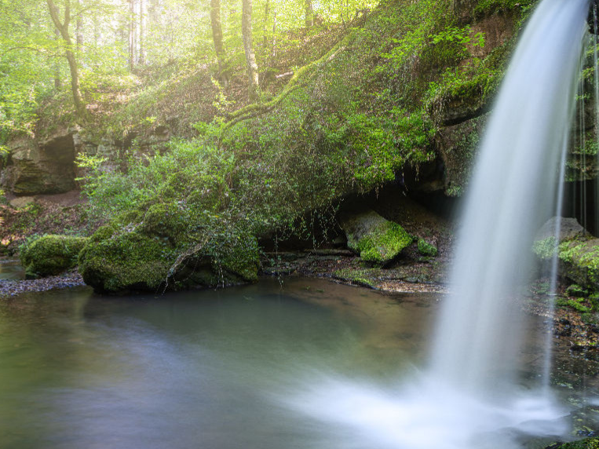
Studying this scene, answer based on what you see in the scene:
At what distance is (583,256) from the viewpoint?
7.29 m

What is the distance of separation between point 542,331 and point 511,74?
16.2ft

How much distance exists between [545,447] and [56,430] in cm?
443

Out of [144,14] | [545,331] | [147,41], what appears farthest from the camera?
[144,14]

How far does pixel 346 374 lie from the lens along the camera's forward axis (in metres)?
5.73

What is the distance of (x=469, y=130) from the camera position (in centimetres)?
963

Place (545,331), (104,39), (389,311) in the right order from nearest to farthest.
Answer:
(545,331)
(389,311)
(104,39)

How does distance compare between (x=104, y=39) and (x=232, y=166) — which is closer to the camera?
(x=232, y=166)

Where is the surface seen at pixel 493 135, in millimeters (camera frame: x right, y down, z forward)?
(4020, -1845, 8939)

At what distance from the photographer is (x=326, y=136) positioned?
11420mm

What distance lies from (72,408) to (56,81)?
24.0 meters

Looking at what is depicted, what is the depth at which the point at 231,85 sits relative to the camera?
1888cm

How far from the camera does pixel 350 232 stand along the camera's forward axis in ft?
39.1

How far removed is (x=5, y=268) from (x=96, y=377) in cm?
1120

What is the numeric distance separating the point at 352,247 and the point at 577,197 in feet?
17.3

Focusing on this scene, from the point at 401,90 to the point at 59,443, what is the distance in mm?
10240

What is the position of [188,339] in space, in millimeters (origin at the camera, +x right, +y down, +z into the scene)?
(-1737, 1815, 7054)

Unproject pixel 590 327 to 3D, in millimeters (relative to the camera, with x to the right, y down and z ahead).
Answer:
(4371, 1545, 6434)

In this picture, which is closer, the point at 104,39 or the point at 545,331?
the point at 545,331

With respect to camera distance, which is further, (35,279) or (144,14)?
(144,14)

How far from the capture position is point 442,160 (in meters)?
10.8

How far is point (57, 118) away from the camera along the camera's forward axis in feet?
72.5

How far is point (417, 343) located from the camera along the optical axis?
6644 mm
